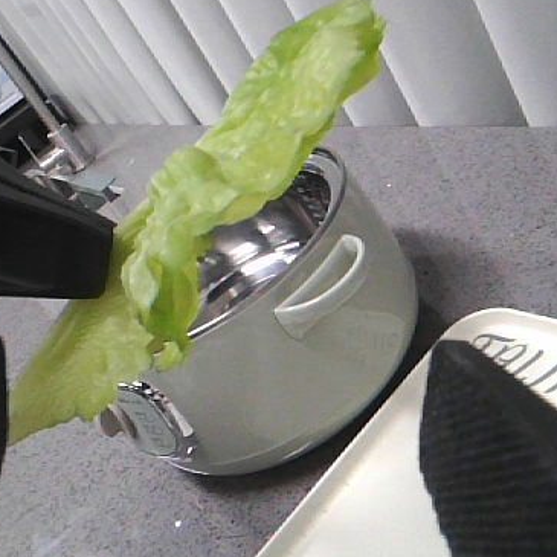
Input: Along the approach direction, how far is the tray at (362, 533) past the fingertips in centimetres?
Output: 23.3
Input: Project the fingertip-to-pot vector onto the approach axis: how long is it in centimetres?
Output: 29.3
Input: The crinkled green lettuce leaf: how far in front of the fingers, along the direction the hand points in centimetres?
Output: 5.9
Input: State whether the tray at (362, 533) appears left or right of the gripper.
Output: right
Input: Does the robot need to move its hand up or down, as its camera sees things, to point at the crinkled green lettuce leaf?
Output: up
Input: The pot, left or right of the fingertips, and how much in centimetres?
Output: 5.1 right
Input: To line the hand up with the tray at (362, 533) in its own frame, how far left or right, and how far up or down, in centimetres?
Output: 8.2 right, then 26.1 down
